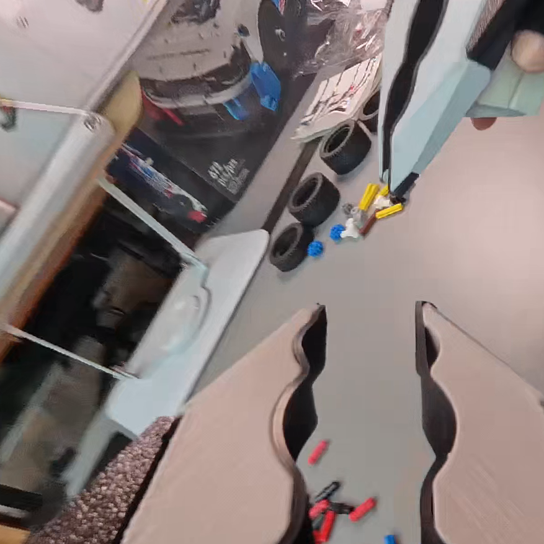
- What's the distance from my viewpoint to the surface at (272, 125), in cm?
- Around 64.9 cm
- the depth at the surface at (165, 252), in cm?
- Around 198.7 cm
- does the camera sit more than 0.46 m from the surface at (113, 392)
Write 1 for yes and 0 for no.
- 1
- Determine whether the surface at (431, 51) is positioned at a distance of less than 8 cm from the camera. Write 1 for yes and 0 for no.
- 0
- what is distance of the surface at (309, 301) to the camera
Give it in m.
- Around 0.391 m
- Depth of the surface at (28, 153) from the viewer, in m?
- Around 0.447 m
